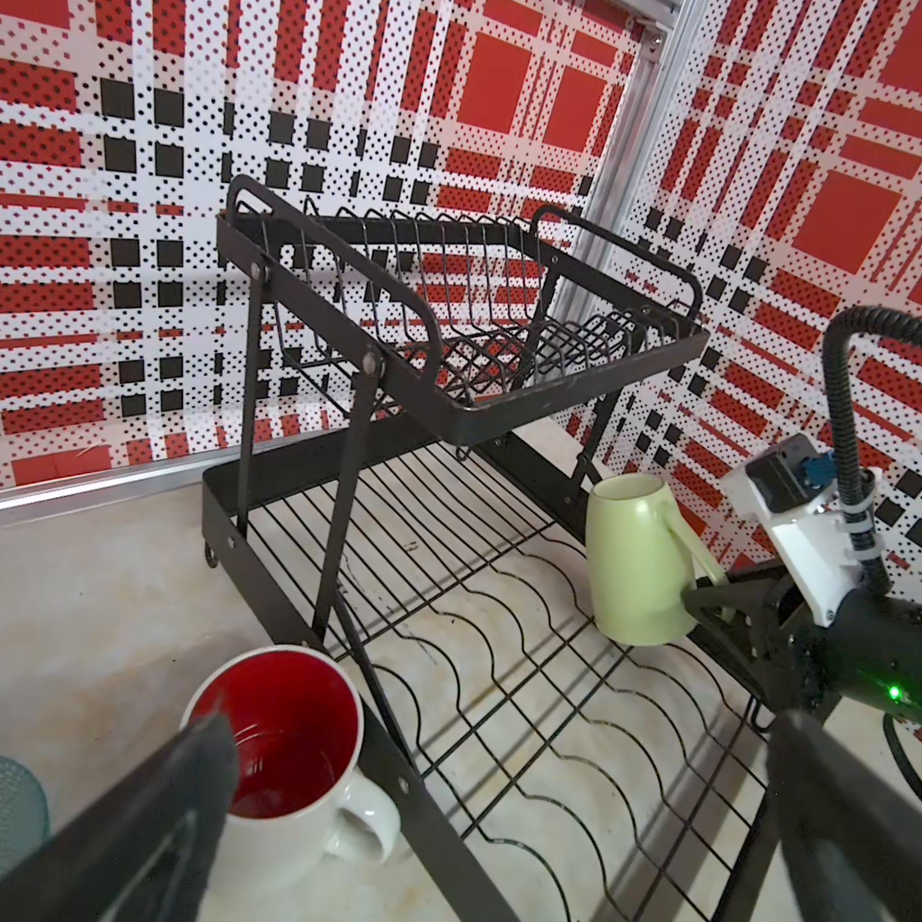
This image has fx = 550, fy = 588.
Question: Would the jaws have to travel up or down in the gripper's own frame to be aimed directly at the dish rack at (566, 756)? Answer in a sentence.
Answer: In the gripper frame, pointing straight at the dish rack at (566, 756) requires the gripper to move down.

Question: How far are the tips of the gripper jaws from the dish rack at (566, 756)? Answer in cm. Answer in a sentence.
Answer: The gap from the gripper tips to the dish rack is around 32.9 cm.

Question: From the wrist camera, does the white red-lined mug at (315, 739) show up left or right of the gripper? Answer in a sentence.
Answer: The white red-lined mug at (315, 739) is positioned to the gripper's left.

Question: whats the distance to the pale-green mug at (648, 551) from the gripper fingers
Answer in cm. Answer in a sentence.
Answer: Measured at the fingertips, my distance to the pale-green mug at (648, 551) is 33.1 cm.

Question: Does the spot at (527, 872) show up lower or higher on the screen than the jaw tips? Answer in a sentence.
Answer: The spot at (527, 872) is lower in the image.

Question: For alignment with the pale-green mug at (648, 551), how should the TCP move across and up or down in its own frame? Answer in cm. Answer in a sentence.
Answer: The in-plane displacement from the gripper axis to the pale-green mug at (648, 551) amounts to 11.2 cm right and 16.8 cm down.

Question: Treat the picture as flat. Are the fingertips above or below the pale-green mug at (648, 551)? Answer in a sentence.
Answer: The fingertips appear below the pale-green mug at (648, 551) in the picture.

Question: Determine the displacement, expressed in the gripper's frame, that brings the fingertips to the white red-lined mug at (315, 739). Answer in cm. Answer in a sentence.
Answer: Measured from the fingertips in gripper coordinates, the white red-lined mug at (315, 739) lies 10.4 cm left, 20.5 cm down and 14.7 cm forward.

